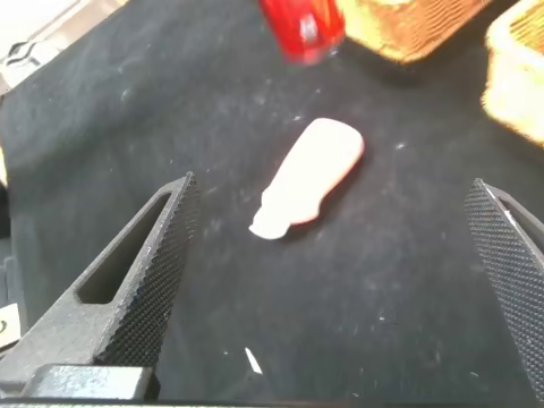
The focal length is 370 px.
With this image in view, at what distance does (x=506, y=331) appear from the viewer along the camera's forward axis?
213 mm

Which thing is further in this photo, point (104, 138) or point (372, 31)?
point (104, 138)

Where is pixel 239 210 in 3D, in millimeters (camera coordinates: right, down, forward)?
(-29, 6, 350)

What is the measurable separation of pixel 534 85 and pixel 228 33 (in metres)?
0.400

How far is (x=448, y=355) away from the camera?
0.723ft

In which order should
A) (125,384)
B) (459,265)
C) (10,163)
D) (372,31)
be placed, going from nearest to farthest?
(125,384)
(459,265)
(372,31)
(10,163)

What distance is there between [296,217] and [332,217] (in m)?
0.032

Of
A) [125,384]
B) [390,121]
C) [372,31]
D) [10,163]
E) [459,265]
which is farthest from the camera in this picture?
[10,163]

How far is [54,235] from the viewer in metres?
0.449

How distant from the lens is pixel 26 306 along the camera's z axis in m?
0.412

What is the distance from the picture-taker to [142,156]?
1.488 feet

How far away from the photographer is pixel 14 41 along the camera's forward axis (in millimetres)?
2336

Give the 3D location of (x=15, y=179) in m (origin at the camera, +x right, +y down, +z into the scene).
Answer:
(-0.361, -0.034, 0.550)

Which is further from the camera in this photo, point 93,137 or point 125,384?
point 93,137

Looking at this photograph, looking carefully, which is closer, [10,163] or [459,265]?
[459,265]

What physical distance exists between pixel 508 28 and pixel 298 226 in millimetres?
214

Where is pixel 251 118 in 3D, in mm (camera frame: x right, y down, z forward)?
(-22, -94, 409)

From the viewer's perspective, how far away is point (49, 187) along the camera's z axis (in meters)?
0.504

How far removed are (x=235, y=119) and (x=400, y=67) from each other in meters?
0.184

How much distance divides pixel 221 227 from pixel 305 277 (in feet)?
0.332

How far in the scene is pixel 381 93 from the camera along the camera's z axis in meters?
0.350

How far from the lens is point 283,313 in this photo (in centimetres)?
28.1

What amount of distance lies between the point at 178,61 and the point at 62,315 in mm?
507
